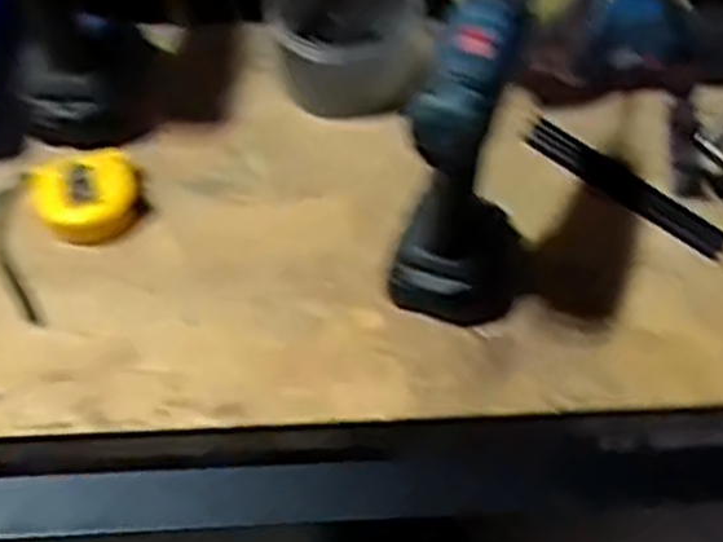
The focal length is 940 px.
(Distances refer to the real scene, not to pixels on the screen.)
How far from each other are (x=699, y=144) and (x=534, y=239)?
0.162 metres

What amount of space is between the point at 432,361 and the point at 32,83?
34.8 cm

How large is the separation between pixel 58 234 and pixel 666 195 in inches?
17.59

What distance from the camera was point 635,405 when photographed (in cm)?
62.2

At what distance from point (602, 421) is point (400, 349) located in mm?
141

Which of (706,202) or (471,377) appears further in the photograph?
(706,202)

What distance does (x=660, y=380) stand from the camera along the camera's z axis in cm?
62.9

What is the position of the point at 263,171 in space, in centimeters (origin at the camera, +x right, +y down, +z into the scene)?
(-7.4, -7.6, 71.9)

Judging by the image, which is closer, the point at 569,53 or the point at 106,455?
the point at 106,455

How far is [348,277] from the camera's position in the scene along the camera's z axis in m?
0.664

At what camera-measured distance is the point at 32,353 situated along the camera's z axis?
2.084 feet

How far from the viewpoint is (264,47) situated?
78.7 centimetres

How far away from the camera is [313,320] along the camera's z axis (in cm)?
64.4

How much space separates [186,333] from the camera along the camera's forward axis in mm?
642

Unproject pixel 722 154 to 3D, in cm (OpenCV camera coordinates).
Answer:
(28.3, -9.2, 72.2)

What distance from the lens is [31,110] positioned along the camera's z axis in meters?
0.697

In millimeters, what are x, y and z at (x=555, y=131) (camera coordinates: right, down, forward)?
(155, -111, 741)

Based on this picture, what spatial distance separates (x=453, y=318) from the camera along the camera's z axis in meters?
0.644

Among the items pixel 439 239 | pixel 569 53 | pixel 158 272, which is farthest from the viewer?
pixel 569 53

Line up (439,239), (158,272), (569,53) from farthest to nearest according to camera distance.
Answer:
(569,53), (158,272), (439,239)

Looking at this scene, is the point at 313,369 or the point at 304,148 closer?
the point at 313,369

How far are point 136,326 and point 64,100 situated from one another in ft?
0.595

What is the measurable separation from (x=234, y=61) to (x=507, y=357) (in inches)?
13.74
